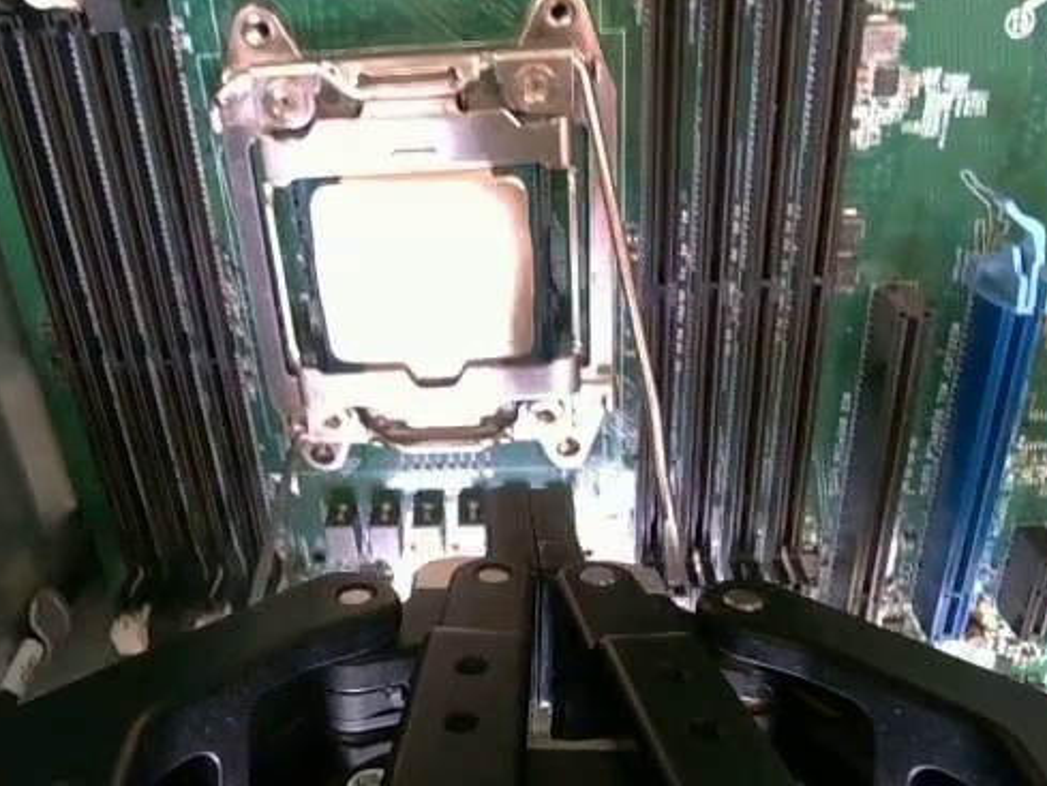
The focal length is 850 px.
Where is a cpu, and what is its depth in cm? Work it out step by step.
Position in the image: (420, 266)
Opposite edges: (316, 284), (532, 270)
Span in the image = sqrt((532 - 316)^2 + (284 - 270)^2) = 216 px
Real span ≈ 4.4 cm
Depth = focal length * real span / span in the image = 850 * 4.4 / 216 = 17.3 cm
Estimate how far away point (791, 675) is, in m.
0.094
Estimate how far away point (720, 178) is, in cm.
16.4
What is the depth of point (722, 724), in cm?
7.5
